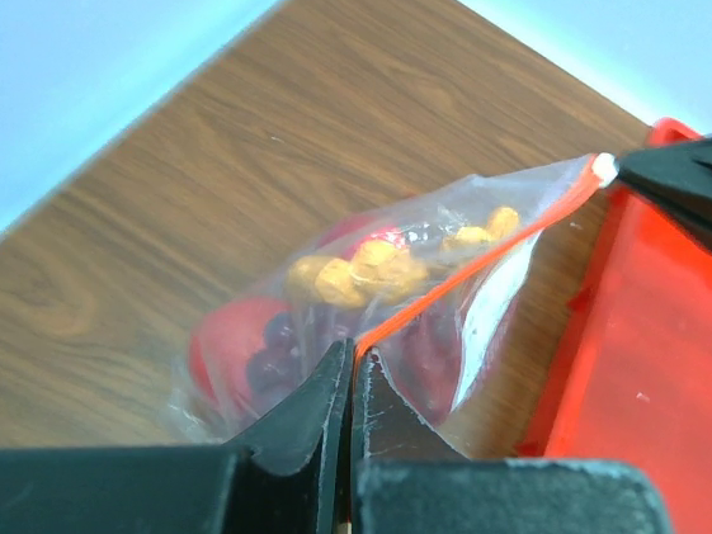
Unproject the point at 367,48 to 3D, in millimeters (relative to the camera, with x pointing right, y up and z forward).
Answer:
(13, 235, 537)

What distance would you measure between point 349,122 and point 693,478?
1.473 ft

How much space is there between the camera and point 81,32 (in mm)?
379

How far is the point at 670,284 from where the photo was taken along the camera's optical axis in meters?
0.49

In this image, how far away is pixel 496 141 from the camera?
52.1cm

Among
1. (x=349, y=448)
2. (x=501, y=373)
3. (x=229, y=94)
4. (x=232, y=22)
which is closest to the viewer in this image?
(x=349, y=448)

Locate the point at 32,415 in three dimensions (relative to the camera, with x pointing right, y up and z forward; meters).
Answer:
(-0.211, -0.097, 0.330)

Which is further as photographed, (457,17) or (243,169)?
(457,17)

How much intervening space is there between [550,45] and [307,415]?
64.0 cm

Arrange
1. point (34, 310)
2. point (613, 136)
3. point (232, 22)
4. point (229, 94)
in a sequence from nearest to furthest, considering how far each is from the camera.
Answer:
point (34, 310), point (229, 94), point (232, 22), point (613, 136)

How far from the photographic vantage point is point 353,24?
548 millimetres

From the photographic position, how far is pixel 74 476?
0.110 feet

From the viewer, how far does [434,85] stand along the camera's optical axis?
536 mm

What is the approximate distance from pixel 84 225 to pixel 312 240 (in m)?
0.18

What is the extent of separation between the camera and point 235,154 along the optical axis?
446 mm

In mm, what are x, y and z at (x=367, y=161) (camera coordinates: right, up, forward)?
(11, 100, 473)

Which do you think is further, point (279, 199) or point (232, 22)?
point (232, 22)

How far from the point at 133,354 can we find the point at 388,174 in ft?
0.88

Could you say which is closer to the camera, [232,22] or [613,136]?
[232,22]

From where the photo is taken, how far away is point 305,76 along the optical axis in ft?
1.65

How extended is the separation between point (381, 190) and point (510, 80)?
236 mm

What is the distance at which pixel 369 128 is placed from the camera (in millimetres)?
491

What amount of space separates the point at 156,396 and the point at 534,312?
12.60 inches
